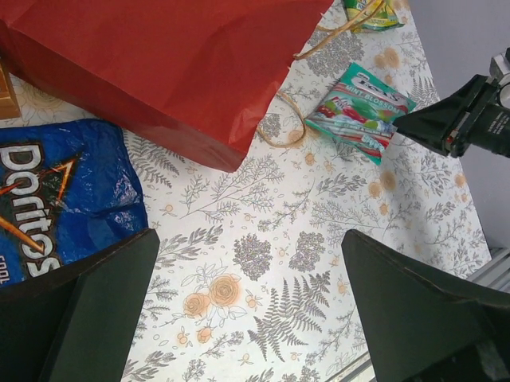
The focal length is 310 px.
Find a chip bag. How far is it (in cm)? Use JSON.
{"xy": [356, 113], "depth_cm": 51.6}
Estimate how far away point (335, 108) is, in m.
0.512
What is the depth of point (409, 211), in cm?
58.0
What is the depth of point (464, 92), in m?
0.420
